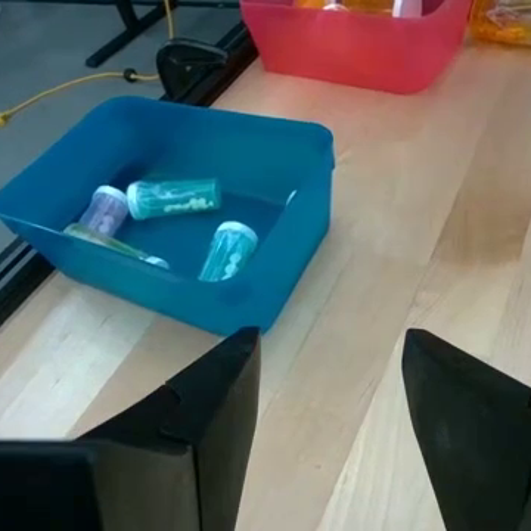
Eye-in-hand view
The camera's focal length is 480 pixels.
<question>Looking at this photo, what's the depth of the blue bin located at (183, 207)?</question>
<answer>Around 34.0 cm</answer>
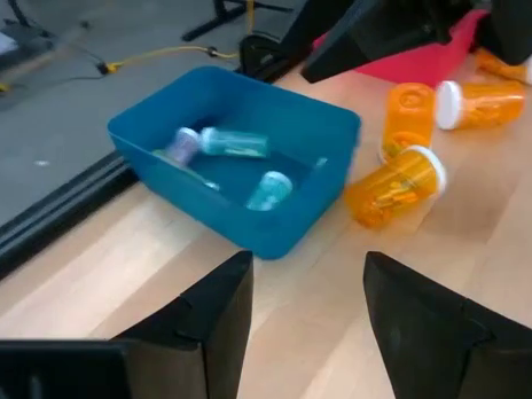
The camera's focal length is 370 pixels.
<question>Looking at this photo, what's the depth of the dark frame rail?</question>
<answer>Around 29.7 cm</answer>
